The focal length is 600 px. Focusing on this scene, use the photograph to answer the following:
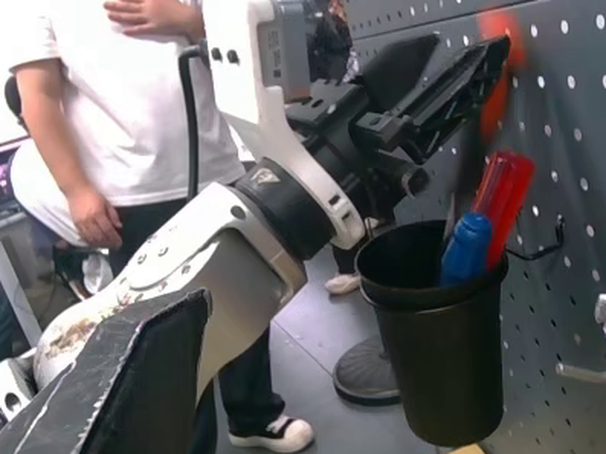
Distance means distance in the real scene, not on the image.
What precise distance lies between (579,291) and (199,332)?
0.263 meters

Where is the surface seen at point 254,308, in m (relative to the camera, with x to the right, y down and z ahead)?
(-0.020, 0.035, 0.263)

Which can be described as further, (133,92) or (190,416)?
(133,92)

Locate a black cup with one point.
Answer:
(444,335)

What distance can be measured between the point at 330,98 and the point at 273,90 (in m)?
0.045

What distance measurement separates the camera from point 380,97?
0.299 metres

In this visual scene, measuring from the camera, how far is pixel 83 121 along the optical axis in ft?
3.829

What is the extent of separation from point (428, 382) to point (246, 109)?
167 millimetres

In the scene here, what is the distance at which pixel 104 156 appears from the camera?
3.869ft

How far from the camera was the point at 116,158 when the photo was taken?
3.871 ft

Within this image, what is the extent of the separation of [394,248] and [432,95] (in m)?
0.087

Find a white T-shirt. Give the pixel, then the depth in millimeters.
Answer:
(128, 72), 1141 millimeters

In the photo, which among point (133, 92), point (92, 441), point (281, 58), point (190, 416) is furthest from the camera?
point (133, 92)

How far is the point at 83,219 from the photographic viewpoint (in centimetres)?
110.7

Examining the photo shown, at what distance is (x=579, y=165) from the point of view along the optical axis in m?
0.276

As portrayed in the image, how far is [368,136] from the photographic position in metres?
0.272

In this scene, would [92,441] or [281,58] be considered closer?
[92,441]

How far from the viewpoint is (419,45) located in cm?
31.3

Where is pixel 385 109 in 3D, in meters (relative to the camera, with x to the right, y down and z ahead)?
(0.041, -0.058, 0.298)
